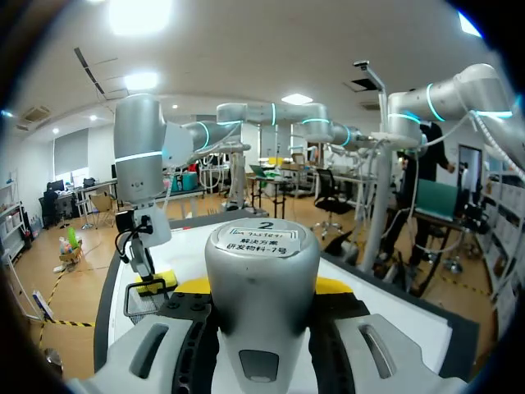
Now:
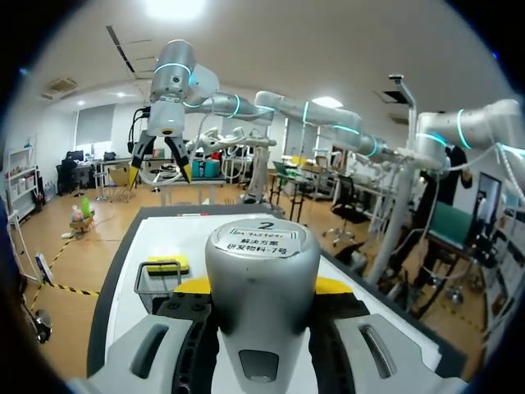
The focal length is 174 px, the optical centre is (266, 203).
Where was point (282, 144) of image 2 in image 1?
[257, 147]
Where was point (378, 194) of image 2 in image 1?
[359, 182]
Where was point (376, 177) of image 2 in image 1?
[355, 165]
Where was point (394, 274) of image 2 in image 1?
[388, 257]
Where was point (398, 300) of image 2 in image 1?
[396, 281]
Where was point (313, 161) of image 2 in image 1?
[290, 159]
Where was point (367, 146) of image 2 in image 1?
[341, 136]
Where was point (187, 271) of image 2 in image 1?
[176, 287]
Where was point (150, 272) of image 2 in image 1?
[140, 293]
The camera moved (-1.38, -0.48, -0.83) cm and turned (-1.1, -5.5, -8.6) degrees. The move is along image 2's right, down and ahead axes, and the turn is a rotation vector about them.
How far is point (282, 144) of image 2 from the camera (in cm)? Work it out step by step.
Match in image 1: (257, 147)
Lens distortion: small
Without the rotation = (257, 147) rotated by (1.1, 5.5, 8.6) degrees = (282, 144)
Parallax in x = 282 - 282 = 0 px, too small to triangulate
Depth ≈ 515.0 cm
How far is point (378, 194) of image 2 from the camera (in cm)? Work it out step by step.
Match in image 1: (359, 182)
Lens distortion: too large to triangulate
Depth ≈ 256.3 cm
